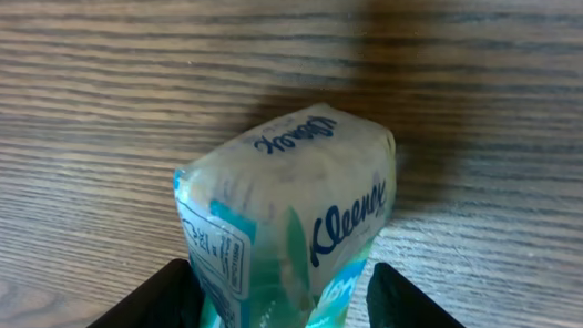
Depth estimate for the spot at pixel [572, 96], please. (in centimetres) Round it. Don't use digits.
eight centimetres
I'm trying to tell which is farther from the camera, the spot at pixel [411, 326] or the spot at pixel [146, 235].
the spot at pixel [146, 235]
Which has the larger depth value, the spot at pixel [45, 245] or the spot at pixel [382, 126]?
the spot at pixel [45, 245]
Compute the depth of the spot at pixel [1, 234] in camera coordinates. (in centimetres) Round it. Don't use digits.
sixteen centimetres
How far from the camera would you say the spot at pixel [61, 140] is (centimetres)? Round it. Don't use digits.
thirteen centimetres
